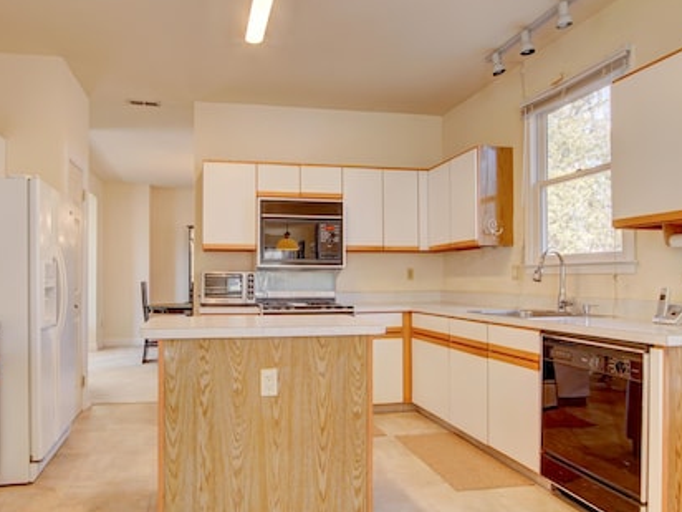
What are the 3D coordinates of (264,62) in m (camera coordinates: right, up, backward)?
(-0.60, 1.47, -3.72)

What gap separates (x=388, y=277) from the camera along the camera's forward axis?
4893mm

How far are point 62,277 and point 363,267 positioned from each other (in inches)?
107

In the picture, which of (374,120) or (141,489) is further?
(374,120)

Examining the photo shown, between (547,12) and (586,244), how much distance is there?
1.46m

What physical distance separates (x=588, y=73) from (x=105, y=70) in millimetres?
3436

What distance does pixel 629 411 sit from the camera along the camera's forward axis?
230 cm

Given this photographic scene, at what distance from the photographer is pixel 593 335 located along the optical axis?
2458 millimetres

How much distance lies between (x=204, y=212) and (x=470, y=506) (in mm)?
2859

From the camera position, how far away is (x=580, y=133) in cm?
350

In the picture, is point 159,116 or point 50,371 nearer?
point 50,371

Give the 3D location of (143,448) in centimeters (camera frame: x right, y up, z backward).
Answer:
(-134, -130, -317)

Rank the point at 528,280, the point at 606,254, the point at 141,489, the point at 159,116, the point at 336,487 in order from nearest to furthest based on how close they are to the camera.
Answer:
the point at 336,487 < the point at 141,489 < the point at 606,254 < the point at 528,280 < the point at 159,116

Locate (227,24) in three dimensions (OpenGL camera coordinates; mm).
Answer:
(-744, 1500, -3158)

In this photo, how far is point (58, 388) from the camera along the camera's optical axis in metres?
2.96

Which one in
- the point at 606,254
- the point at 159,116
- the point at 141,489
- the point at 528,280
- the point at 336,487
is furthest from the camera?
the point at 159,116

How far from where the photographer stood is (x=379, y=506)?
2513 millimetres

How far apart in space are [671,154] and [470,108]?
2.36 meters

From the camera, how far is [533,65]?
3.83 meters

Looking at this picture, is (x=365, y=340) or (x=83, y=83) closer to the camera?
(x=365, y=340)

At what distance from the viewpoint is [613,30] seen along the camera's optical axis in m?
3.18

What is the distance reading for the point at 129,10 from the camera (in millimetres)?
2910

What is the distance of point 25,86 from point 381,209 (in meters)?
3.00
